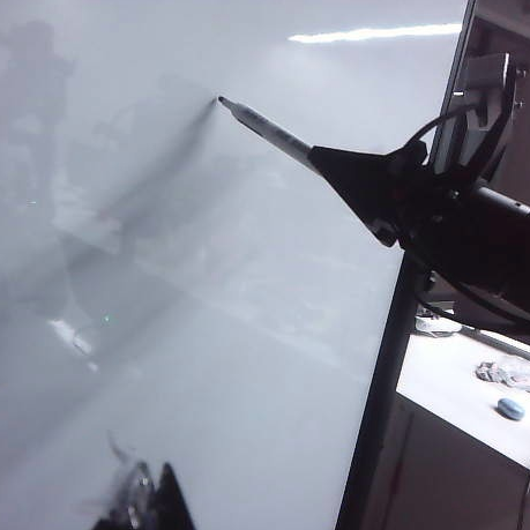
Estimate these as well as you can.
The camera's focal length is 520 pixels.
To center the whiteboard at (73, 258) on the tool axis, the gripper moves 95mm to the left and 109mm down.
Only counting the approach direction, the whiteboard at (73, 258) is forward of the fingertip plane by 300mm.
